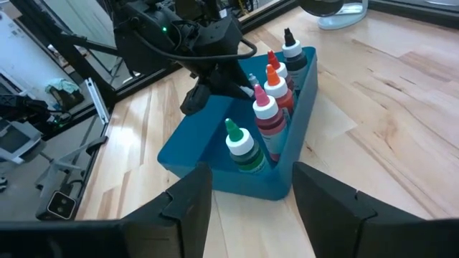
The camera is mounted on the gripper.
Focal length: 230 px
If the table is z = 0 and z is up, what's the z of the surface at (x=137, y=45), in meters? approximately 0.203 m
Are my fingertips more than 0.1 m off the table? yes
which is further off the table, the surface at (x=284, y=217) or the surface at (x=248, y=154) the surface at (x=248, y=154)
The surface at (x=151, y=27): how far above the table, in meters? approximately 0.212 m
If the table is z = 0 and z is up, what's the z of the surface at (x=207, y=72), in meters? approximately 0.112 m
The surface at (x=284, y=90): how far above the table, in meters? approximately 0.091 m
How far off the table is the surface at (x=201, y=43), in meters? approximately 0.156 m
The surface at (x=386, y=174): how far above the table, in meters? approximately 0.000 m
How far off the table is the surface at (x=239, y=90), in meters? approximately 0.053 m
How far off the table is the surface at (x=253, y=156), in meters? approximately 0.076 m
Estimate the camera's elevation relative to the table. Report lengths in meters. approximately 0.262 m
